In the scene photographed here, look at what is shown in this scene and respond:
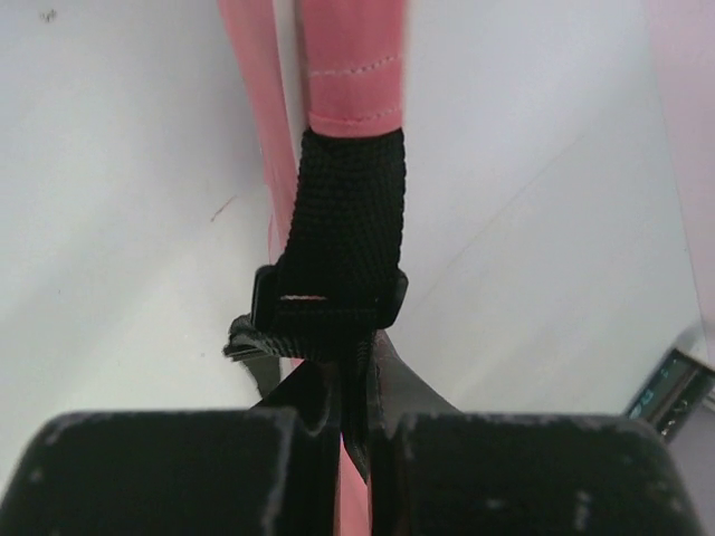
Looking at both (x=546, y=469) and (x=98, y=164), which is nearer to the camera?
(x=546, y=469)

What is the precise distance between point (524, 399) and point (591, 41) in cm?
41.5

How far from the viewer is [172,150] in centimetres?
27.9

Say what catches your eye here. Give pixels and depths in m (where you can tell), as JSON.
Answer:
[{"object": "pink cover", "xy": [355, 56]}, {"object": "flat black buckle", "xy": [327, 305], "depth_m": 0.112}, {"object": "black strap", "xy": [344, 212], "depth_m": 0.105}]

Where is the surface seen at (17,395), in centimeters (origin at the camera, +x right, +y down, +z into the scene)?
(-24.4, 8.5, 30.5)

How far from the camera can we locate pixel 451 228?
0.392 m

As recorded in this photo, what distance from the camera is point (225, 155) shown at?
29.3 cm

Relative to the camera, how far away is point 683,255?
0.582 m

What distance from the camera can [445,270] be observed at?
41.4cm

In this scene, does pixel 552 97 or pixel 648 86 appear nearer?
pixel 552 97

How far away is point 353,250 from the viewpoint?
0.108 m

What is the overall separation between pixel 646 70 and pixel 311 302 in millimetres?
448

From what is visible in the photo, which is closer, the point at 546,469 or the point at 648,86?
the point at 546,469

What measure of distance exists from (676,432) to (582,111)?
1.852 ft

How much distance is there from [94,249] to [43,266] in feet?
0.104

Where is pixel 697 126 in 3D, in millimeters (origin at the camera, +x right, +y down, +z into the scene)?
(320, -142, 417)

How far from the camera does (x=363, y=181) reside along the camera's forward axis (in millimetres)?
103

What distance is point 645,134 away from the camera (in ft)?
1.454
